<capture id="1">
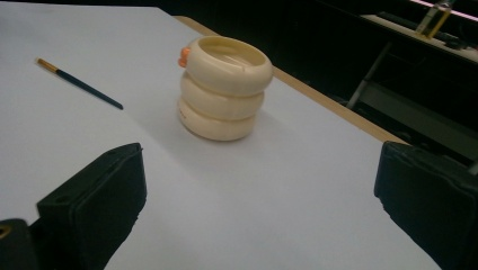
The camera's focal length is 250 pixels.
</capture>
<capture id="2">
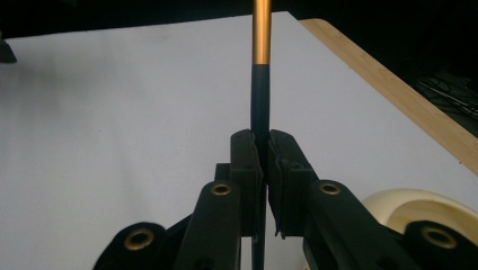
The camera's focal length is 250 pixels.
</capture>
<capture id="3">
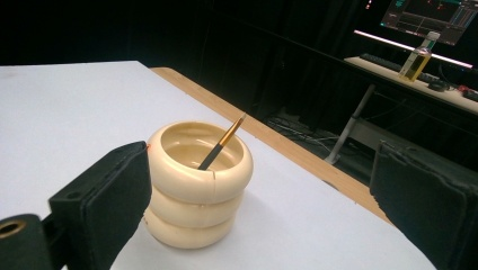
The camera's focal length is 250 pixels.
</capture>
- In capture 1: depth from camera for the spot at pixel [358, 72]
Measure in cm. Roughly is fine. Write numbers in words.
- One hundred seventy-four centimetres.
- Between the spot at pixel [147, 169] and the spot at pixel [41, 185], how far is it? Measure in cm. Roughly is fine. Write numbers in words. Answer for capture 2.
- Nine centimetres.
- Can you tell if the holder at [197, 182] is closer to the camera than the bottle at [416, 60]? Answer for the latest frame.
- Yes.
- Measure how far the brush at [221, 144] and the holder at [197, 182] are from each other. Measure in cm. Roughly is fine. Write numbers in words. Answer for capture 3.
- Six centimetres.
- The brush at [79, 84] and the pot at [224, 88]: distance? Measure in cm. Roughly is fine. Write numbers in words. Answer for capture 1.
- Twenty centimetres.
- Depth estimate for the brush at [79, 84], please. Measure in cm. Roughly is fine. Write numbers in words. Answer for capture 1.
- Thirty-one centimetres.
